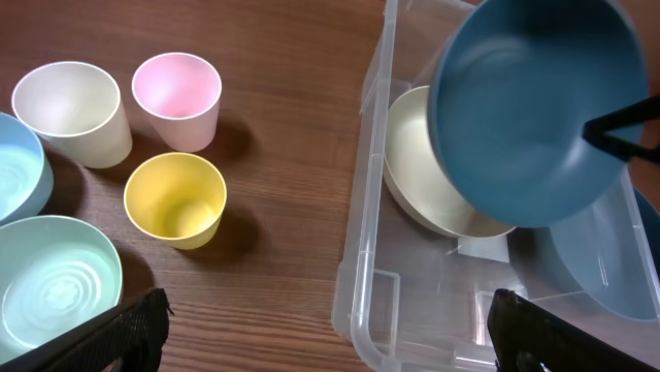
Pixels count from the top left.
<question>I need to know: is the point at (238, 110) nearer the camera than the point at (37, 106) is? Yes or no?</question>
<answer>no</answer>
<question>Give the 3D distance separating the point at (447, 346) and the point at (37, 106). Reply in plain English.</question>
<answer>Just about 0.455m.</answer>
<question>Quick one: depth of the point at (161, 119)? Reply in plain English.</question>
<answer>It's 0.293m away.</answer>
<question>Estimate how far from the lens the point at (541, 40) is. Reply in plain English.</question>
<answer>The point at (541, 40) sits about 0.283m away.</answer>
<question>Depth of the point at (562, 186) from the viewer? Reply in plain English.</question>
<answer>It's about 0.304m away.</answer>
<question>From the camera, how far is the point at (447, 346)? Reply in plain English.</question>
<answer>Its depth is about 0.358m.</answer>
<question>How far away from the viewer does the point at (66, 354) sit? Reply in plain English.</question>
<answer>0.061m from the camera.</answer>
